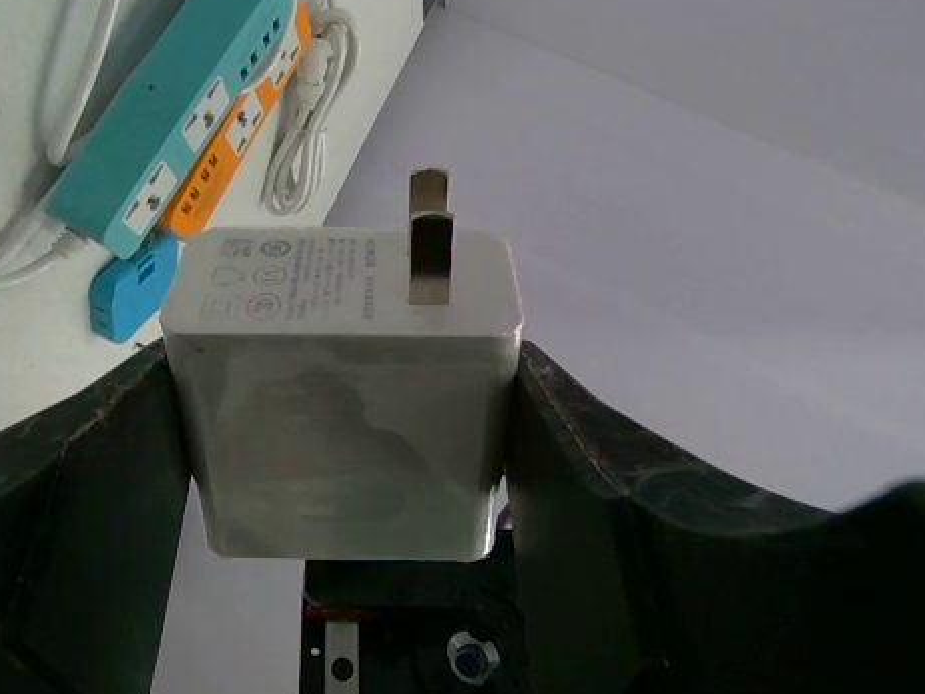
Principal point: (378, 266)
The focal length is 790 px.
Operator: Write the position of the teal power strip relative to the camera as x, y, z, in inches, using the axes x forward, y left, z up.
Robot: 14.2, 3.8, 2.8
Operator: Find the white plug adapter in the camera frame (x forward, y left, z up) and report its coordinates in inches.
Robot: 4.6, 0.2, -0.5
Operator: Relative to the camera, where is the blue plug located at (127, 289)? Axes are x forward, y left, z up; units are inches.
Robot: 18.0, 5.7, -0.5
